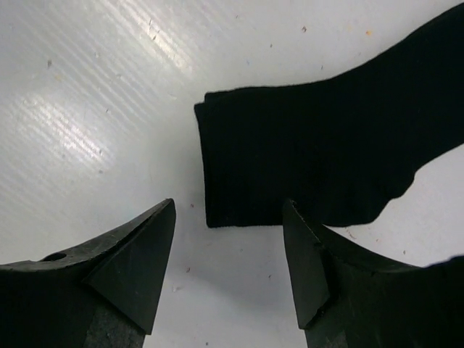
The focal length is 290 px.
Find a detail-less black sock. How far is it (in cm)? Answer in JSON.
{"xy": [338, 145], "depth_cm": 18.6}
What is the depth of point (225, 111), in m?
0.17
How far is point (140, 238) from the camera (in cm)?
9.6
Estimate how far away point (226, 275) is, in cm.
18.9
